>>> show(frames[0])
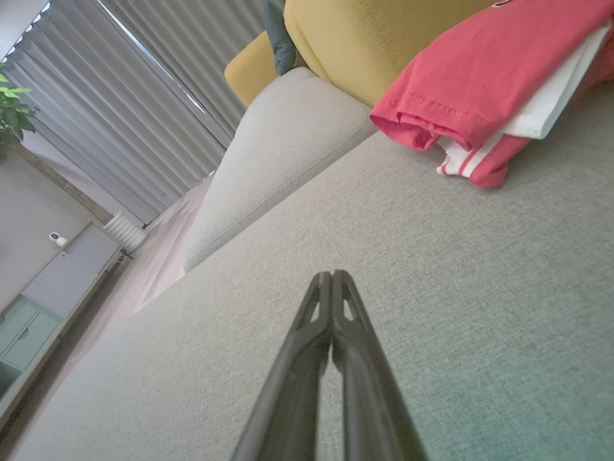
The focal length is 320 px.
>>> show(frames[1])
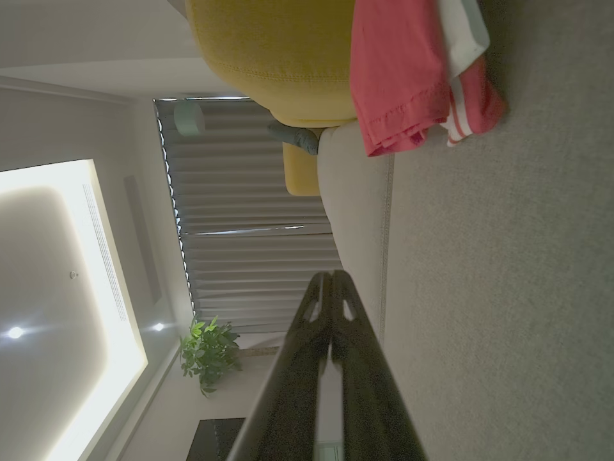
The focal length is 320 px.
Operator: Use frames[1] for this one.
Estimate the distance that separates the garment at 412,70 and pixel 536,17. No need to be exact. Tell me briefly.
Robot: My estimate is 6 centimeters.
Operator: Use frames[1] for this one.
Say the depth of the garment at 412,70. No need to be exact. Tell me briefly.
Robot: 19 centimeters or so.
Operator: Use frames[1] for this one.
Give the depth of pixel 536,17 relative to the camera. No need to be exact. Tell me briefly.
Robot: Its depth is about 14 centimeters.
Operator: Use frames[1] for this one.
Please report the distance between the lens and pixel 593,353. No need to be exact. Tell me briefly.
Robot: The depth is 11 centimeters.
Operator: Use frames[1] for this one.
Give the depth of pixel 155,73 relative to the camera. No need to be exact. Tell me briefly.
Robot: Approximately 218 centimeters.
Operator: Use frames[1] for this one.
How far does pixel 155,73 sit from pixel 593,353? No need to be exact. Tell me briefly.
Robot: Close to 257 centimeters.
